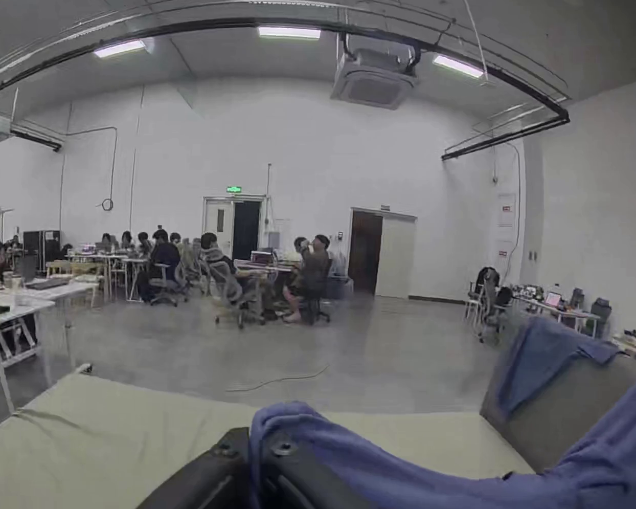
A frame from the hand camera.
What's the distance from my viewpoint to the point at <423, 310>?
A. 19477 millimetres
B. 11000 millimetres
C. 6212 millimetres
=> C.
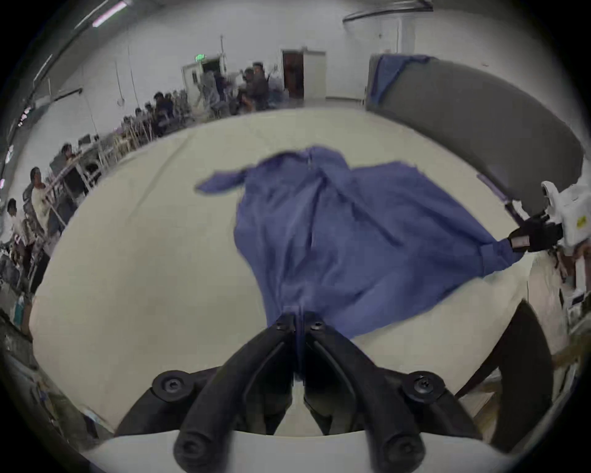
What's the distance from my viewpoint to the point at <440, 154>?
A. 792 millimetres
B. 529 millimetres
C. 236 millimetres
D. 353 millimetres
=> B.
